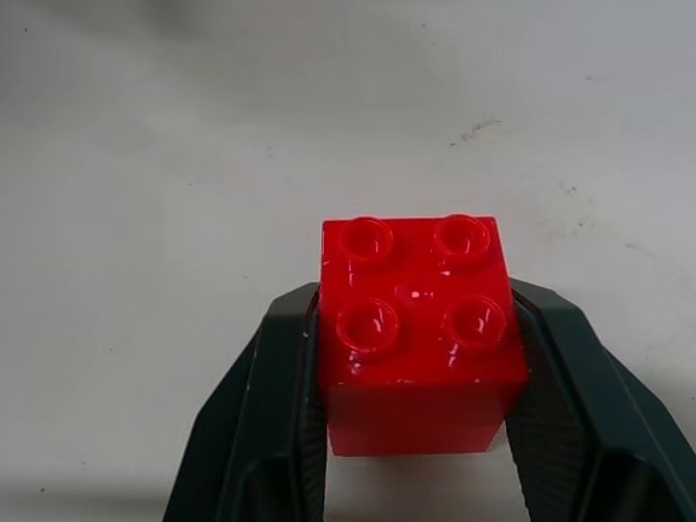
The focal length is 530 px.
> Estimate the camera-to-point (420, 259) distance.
The camera is 8.4 centimetres from point (420, 259).
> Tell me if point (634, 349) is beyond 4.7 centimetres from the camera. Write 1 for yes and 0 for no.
1
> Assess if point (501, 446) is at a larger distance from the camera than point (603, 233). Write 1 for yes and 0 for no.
0
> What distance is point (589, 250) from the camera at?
About 12.3 centimetres.
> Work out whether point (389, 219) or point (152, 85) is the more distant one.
Point (152, 85) lies farther out.
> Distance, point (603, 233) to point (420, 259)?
Around 6.6 centimetres, point to point.
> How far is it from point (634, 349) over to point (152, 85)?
About 14.6 centimetres.
